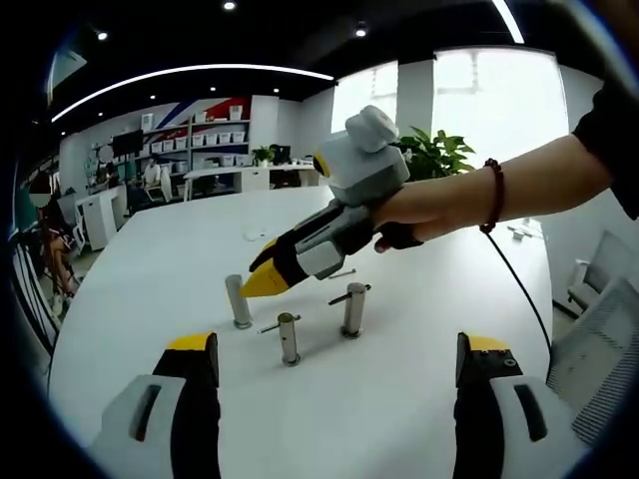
### From where this photo was taken, how far away is the spot at pixel (209, 121), in inches? Reply in plain English.
Approximately 147.8 in.

### Which lies at the greater depth: the spot at pixel (213, 363) or the spot at pixel (372, 204)? Reply in plain English.
the spot at pixel (372, 204)

### Determine whether the spot at pixel (159, 173) is positioned at a distance of less than 47 in from the camera. (Y/N)
N

### How far is the spot at pixel (159, 173) located from the spot at pixel (200, 194), in inches? Reply in plain English.
They're about 40.5 in apart.

### What's the depth of the spot at pixel (200, 194) in this frame, in inches? Reply in plain English.
129.4 in from the camera.

### does the spot at pixel (316, 329) exceed 20 in in distance from the camera
(Y/N)
N

### Find the real distance, not the image one, between the spot at pixel (316, 329) and the spot at pixel (440, 147). Answer in inches. Reply in plain English.
Best guess: 32.9 in.

